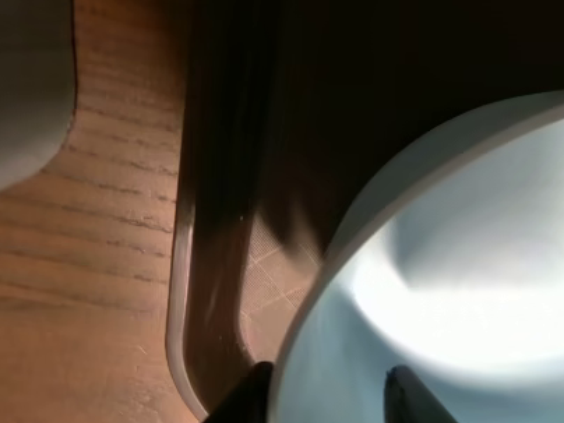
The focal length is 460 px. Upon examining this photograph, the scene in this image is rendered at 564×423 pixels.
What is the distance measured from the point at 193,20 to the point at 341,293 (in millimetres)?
70

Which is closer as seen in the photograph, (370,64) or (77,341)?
(370,64)

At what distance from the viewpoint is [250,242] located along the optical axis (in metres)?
0.115

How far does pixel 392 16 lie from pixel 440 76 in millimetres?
16

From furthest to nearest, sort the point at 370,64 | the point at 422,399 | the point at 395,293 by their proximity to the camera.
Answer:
the point at 395,293
the point at 370,64
the point at 422,399

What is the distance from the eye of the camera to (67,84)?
10.0 centimetres

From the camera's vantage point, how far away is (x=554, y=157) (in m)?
0.094

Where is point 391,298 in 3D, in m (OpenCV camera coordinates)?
(0.029, 0.023, 0.115)

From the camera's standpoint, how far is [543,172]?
97mm

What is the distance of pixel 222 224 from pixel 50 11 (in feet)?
0.178

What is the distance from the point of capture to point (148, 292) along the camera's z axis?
0.125 m

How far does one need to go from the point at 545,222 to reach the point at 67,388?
0.143m

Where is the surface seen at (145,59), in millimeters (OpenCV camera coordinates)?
(-28, -32, 99)

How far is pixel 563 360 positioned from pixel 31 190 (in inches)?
5.75

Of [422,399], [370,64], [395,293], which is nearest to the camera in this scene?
[422,399]

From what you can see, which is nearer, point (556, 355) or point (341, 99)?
point (341, 99)

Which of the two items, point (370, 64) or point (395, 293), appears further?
point (395, 293)

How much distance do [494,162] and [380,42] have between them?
3.6 centimetres

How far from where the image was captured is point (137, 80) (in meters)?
0.101

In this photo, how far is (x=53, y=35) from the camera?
0.092 m

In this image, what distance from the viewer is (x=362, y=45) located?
0.305ft

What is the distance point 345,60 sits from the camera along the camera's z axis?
9.5cm

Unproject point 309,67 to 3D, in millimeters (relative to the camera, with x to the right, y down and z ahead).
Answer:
(6, -30, 96)
